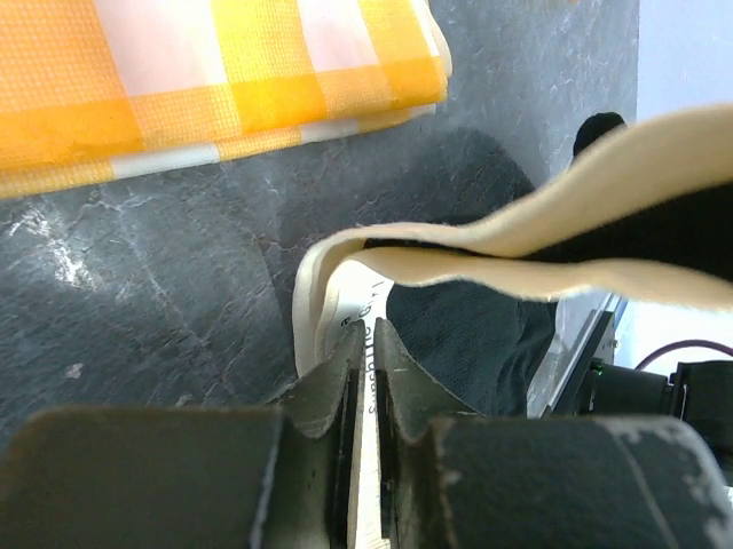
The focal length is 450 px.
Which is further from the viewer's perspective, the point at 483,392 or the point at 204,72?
the point at 483,392

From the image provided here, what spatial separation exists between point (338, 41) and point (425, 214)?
7.8 centimetres

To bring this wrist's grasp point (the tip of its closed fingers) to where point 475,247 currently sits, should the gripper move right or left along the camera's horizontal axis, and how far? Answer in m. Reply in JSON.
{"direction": "right", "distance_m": 0.025}

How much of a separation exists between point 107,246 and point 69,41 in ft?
0.12

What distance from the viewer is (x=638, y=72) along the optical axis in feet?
1.66

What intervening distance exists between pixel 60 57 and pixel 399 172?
0.11m

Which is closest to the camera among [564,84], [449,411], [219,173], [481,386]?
[449,411]

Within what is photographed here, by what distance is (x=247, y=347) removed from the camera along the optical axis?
0.400ft

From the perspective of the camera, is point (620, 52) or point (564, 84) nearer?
point (564, 84)

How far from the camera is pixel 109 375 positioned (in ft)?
0.31

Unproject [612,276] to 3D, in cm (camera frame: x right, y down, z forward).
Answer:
(4.5, 0.0, 8.3)

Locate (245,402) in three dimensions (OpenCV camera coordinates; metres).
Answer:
(-0.035, 0.035, 0.123)

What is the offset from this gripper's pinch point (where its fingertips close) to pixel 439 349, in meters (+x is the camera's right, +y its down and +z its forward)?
(0.031, 0.014, 0.050)

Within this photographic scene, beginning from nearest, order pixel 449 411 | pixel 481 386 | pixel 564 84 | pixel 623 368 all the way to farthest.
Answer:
pixel 449 411
pixel 481 386
pixel 564 84
pixel 623 368

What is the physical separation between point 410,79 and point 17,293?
12.0cm

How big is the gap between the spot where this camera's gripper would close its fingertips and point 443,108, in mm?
101

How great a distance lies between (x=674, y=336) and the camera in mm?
644

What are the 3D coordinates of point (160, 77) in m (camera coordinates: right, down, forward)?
(-0.043, -0.040, 0.090)

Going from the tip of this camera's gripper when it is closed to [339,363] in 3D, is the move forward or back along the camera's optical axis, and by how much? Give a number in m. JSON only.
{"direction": "back", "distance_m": 0.043}

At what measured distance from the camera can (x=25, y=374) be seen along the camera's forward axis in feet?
0.27

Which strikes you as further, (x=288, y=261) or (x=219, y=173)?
(x=288, y=261)

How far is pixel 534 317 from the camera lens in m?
0.28

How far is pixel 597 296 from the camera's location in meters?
0.44

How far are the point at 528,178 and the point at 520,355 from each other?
0.353ft

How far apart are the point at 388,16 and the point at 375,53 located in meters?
0.01

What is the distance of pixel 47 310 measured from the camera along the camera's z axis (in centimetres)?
8.5

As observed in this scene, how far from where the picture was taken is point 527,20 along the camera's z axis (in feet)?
0.80
